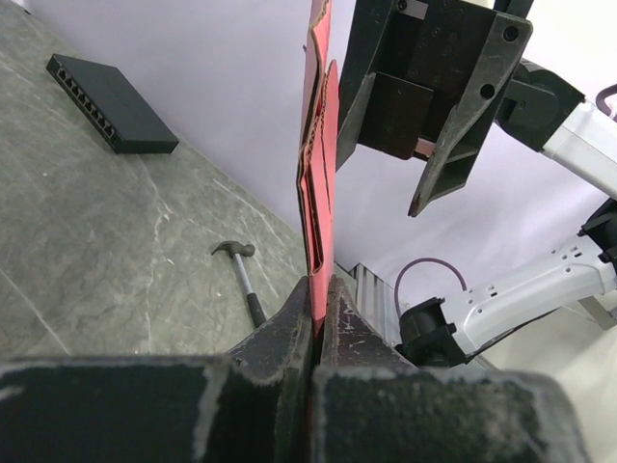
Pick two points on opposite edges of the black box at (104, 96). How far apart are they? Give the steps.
Real size ≈ 16.8 cm
Edge pixels: (71, 57), (152, 152)
Size in the image = sqrt((152 - 71)^2 + (152 - 57)^2) = 125 px
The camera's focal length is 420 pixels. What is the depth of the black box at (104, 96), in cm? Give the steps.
Distance = focal length * real size / size in the image = 420 * 16.8 / 125 = 56.4 cm
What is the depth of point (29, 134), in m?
0.45
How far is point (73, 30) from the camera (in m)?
0.67
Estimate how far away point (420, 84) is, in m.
0.26
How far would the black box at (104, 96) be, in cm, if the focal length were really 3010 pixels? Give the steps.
Distance = focal length * real size / size in the image = 3010 * 16.8 / 125 = 404.5 cm
